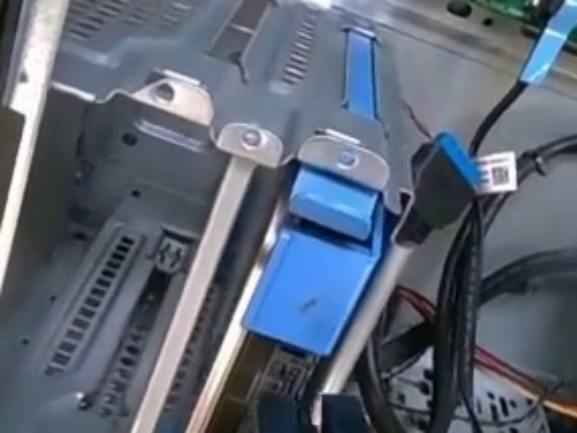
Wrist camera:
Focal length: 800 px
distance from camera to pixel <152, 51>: 18.1 centimetres
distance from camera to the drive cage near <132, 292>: 29.4 centimetres
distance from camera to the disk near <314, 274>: 16.6 centimetres
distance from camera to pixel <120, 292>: 29.2 centimetres
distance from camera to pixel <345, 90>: 20.7 centimetres
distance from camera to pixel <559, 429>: 33.3 centimetres
